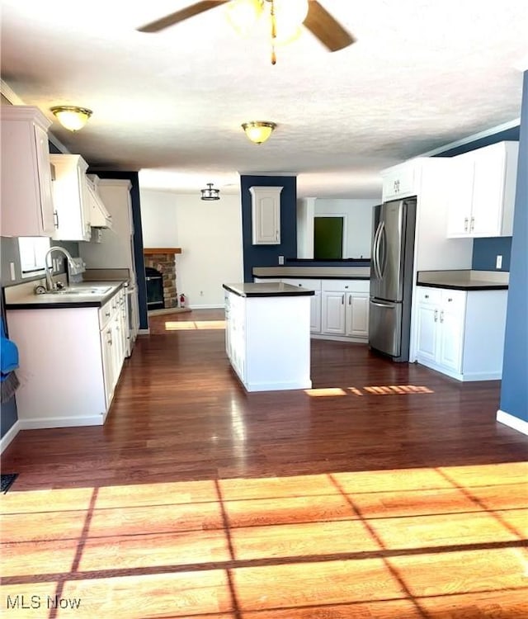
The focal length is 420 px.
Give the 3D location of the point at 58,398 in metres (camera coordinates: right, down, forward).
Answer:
(-1.44, 0.62, 2.98)

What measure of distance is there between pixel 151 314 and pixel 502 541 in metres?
7.12

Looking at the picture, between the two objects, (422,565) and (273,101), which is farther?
(273,101)

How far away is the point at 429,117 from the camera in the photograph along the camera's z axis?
12.3 feet

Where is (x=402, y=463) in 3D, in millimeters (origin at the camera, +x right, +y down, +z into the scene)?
(798, 888, 2445)

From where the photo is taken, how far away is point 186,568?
1656mm

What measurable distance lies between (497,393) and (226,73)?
129 inches

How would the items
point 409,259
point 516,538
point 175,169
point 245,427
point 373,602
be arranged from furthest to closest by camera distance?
1. point 175,169
2. point 409,259
3. point 245,427
4. point 516,538
5. point 373,602

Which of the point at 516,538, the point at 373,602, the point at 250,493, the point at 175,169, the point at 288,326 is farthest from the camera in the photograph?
the point at 175,169

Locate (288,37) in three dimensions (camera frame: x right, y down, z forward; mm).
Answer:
(99, -1109, 1728)

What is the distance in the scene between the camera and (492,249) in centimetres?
428

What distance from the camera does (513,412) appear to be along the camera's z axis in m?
2.91

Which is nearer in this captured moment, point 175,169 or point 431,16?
point 431,16

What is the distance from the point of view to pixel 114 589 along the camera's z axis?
5.09 feet

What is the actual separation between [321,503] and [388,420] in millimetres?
1197

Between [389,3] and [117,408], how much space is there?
3151 millimetres

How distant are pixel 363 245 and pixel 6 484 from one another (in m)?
9.11

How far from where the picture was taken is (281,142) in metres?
4.54

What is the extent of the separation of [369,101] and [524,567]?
121 inches

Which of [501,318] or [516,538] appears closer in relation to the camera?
[516,538]

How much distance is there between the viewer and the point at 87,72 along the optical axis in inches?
104

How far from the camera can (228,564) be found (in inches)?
65.7

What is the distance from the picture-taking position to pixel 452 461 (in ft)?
8.05
